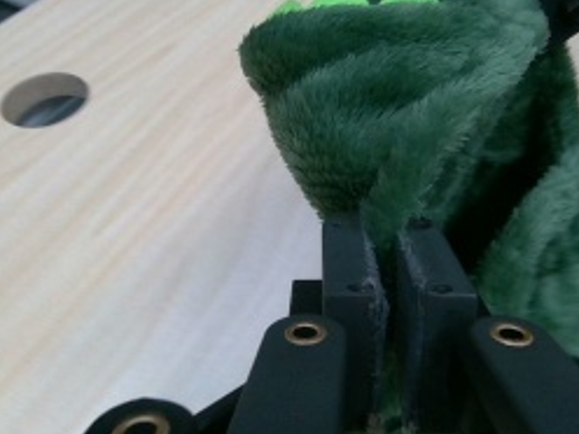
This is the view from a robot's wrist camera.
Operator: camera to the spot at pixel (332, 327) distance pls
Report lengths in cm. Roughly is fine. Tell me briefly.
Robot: Approximately 7 cm.
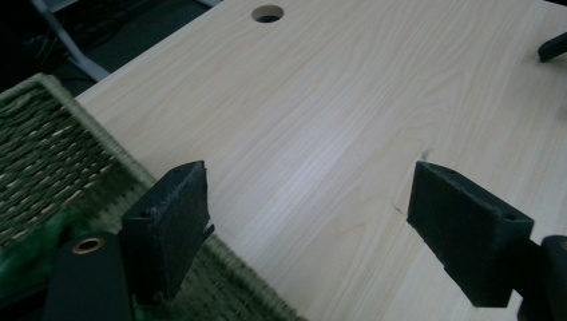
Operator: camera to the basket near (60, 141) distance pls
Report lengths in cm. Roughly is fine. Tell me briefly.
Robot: Approximately 24 cm.
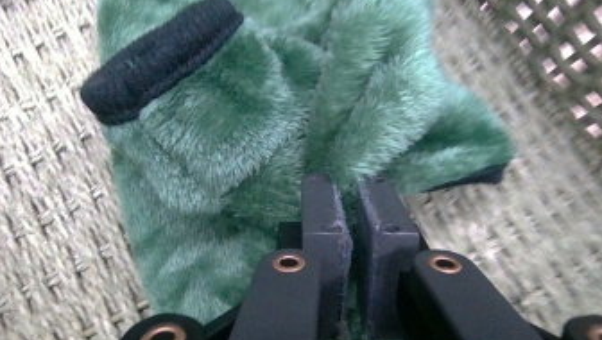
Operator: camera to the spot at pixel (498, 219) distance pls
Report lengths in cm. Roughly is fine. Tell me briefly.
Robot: Approximately 16 cm.
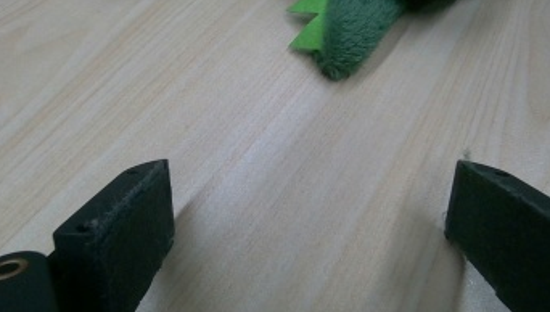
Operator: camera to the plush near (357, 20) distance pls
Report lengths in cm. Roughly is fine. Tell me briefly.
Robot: Approximately 12 cm.
